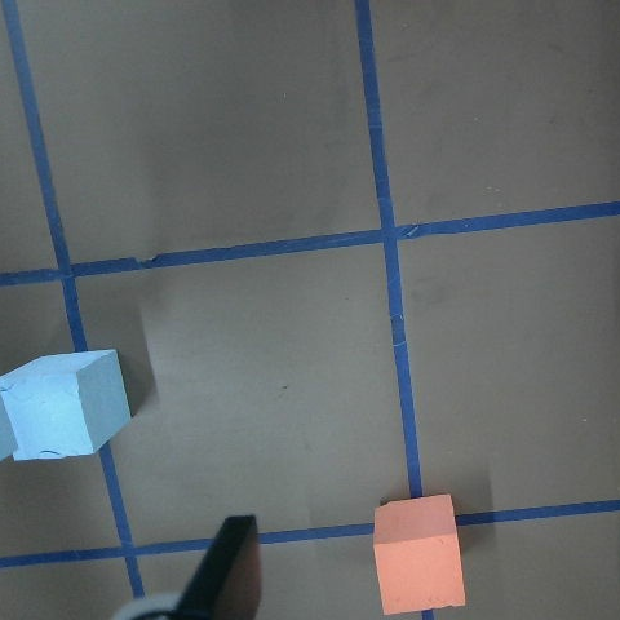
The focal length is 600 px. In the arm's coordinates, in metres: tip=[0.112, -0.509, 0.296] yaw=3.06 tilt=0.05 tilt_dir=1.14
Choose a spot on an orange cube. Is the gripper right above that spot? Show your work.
Orange cube: at (413, 539)
Where the gripper would land: (415, 324)
Gap right in the picture ≈ -0.006 m
Gap up in the picture ≈ -0.148 m
Picture right, in the arm's axes = (cos(yaw), sin(yaw)) = (cos(3.06), sin(3.06)) = (-0.997, 0.082)
Picture up, in the arm's axes = (-sin(yaw), cos(yaw)) = (-0.082, -0.997)
Move = gap right · picture right + gap up · picture up = -0.006 · (-0.997, 0.082) + (-0.148) · (-0.082, -0.997) = (0.018, 0.147) m
Goal = tip + move = (0.112, -0.509) + (0.018, 0.147) = (0.130, -0.362) m
Length of the move = √(0.018² + 0.147²) = 0.148 m
Lined up (within 0.02 m)? 0.148 ≥ 0.02, so no
